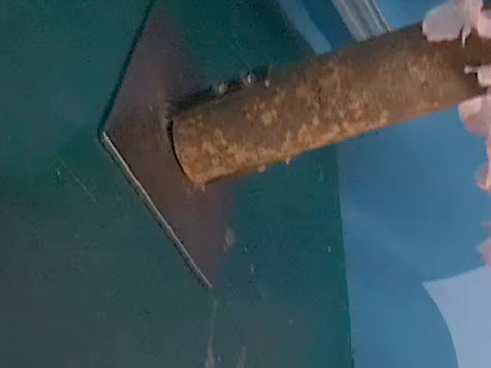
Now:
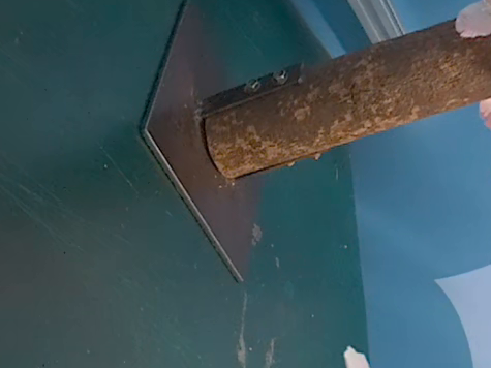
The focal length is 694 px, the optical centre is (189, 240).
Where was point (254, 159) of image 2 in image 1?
[222, 164]
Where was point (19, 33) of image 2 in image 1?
out of view
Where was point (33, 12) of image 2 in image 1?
out of view
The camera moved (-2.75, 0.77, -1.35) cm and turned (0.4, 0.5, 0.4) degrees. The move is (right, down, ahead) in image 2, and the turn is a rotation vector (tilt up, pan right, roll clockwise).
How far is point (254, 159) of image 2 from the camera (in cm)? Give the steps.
Same point in image 1: (222, 164)
Lens distortion: small, but non-square pixels can throw off triangulation
Depth ≈ 48.2 cm
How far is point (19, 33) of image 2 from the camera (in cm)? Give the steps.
Same point in image 1: out of view, so can't triangulate
Depth ≈ 33.8 cm
